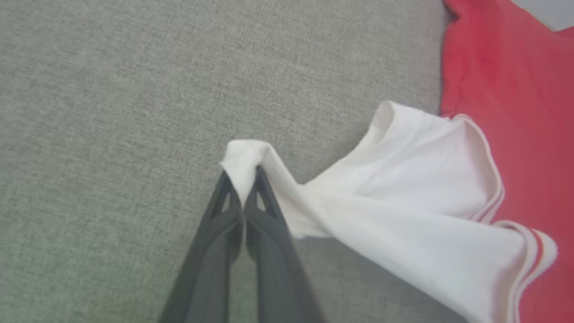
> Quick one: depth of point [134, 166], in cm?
around 12.1cm
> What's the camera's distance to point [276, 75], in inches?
around 6.4in
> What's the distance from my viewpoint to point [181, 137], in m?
around 0.132m
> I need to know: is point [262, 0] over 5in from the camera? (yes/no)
yes
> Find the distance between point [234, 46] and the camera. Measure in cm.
around 16.2cm
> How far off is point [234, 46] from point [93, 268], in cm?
around 13.0cm
